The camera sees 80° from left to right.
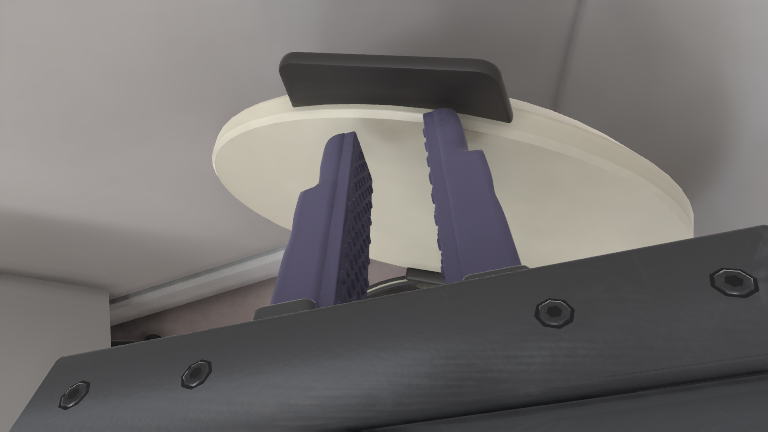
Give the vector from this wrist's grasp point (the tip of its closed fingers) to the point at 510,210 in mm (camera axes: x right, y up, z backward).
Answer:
(53, -20, -58)

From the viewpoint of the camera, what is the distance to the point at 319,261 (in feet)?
0.324

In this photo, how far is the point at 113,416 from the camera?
65mm

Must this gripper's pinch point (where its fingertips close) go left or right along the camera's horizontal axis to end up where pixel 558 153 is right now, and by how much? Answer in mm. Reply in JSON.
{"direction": "right", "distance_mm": 53}

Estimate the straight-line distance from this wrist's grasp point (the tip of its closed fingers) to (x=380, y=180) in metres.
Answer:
0.057

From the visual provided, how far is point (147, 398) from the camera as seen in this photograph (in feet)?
0.216

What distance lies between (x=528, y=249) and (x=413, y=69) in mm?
161

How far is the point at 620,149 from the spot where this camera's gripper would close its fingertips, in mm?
76

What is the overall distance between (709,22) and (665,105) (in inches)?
2.57

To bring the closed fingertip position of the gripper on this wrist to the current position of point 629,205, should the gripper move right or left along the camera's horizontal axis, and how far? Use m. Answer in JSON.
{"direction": "right", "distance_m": 0.090}

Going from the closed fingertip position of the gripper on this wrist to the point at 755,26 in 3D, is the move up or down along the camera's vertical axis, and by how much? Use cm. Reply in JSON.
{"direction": "up", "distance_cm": 5.3}

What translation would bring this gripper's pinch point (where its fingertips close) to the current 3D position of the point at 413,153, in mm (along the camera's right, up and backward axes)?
(7, 1, -23)

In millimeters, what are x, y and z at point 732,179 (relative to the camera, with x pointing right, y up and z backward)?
(171, 18, -227)

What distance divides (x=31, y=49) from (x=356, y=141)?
23.8cm

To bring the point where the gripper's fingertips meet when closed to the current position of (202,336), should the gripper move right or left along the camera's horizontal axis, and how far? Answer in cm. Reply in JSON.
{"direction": "left", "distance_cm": 3.3}

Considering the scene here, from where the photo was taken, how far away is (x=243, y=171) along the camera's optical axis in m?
0.235

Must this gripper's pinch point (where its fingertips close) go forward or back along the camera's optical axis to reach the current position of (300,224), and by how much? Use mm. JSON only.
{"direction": "back", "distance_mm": 38}

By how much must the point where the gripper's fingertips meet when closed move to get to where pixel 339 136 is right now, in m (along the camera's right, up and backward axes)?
(-0.018, 0.003, 0.006)

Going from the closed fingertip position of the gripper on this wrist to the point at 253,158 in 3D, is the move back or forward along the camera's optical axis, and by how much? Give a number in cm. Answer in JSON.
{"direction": "forward", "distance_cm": 6.3}

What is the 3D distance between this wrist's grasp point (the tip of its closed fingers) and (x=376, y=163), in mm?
40
